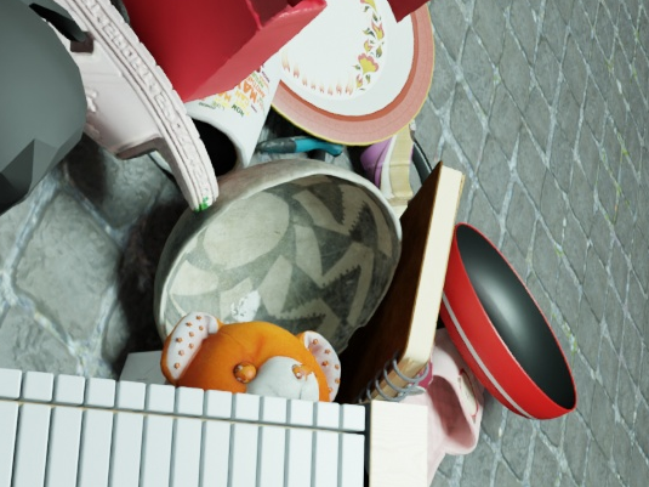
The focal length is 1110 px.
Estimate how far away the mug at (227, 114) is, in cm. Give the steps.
Opposite edges: (187, 112), (282, 60)
True size ≈ 7.6 cm
Size in pixels = √((282 − 187)² + (112 − 60)²) = 108 px
Depth = focal length × true size / size in pixels = 1110 × 7.6 / 108 = 78.1 cm
